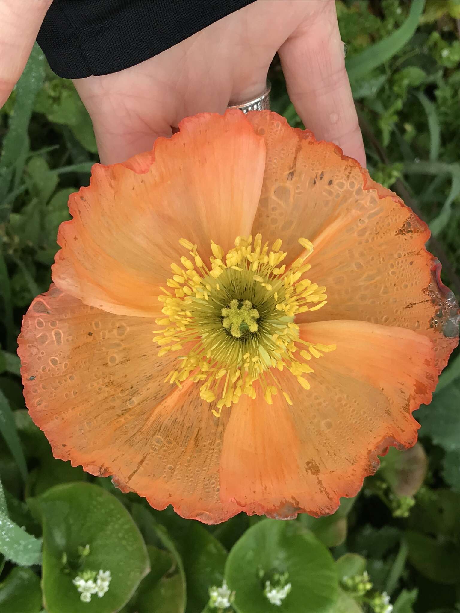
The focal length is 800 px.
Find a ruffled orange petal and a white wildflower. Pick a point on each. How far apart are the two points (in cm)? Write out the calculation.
Ruffled orange petal: pixel (119, 406), depth ≈ 24.4 cm
White wildflower: pixel (92, 585), depth ≈ 25.6 cm
Gap in the image plane ≈ 6.0 cm
Depth gap = 25.6 - 24.4 = 1.2 cm
Distance = √(gap in the image plane² + depth gap²) = √(6.0² + 1.2²) = 6.1 cm
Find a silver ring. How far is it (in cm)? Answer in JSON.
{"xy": [256, 101], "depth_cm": 30.1}
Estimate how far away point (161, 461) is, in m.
0.240
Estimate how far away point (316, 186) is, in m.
0.235
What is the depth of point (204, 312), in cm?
24.8
